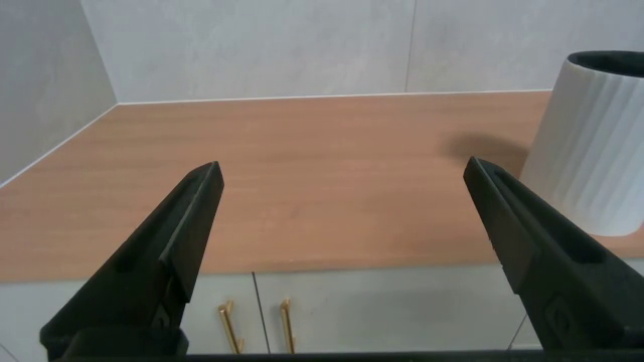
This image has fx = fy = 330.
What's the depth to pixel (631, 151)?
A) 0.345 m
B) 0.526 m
A
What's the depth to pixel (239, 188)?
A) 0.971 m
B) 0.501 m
B
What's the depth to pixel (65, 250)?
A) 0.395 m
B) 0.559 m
A
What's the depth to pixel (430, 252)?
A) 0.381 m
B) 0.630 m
A
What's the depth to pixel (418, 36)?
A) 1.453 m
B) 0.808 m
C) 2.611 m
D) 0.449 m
B
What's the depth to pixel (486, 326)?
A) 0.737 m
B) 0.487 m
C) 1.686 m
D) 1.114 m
B
